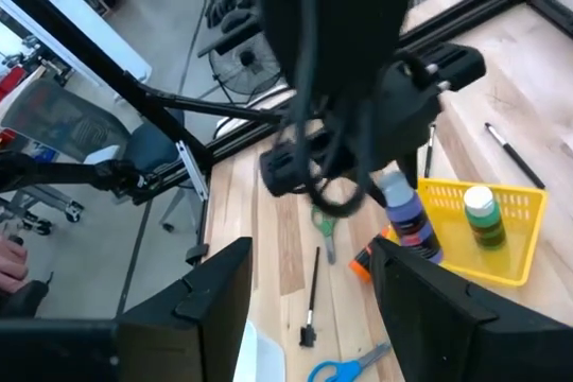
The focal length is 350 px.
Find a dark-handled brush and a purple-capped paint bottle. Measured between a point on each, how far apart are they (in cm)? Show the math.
Dark-handled brush: at (307, 335), depth ≈ 48.2 cm
Purple-capped paint bottle: at (405, 212), depth ≈ 30.3 cm
Offset in the image plane ≈ 19.7 cm
Depth offset = 48.2 - 30.3 = 17.9 cm
Distance = sqrt(offset in the image plane^2 + depth offset^2) = sqrt(19.7^2 + 17.9^2) = 26.6 cm
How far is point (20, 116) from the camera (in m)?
1.607
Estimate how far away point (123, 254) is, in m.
2.498
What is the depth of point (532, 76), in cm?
51.9
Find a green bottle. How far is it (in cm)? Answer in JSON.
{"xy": [482, 208], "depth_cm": 35.1}
